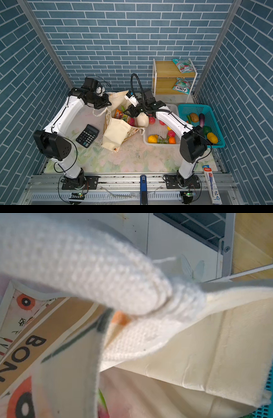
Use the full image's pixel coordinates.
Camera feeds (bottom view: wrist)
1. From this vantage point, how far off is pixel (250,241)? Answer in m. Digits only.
0.435
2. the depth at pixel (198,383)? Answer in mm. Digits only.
192
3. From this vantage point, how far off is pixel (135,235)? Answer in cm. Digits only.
49.8
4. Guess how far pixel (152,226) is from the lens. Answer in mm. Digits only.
539
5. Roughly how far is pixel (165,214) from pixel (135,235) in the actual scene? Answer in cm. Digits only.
12.8
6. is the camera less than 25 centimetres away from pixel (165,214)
No
